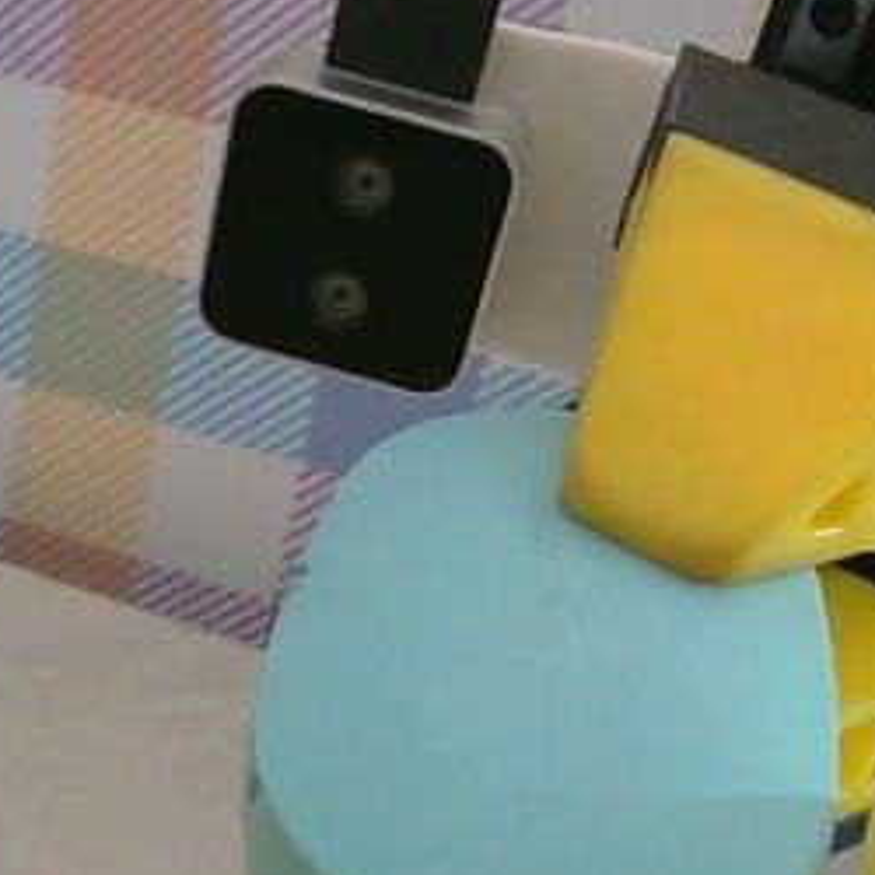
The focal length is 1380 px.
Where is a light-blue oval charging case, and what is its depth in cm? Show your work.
Pixel: (540, 810)
Edges: (257, 700), (820, 869)
Size in pixels = sqrt((820 - 257)^2 + (869 - 700)^2) = 588 px
Real size: about 3.7 cm
Depth = focal length * real size / size in pixels = 1380 * 3.7 / 588 = 8.7 cm
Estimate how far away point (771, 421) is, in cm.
10.5
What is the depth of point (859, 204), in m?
0.11
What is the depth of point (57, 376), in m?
0.81
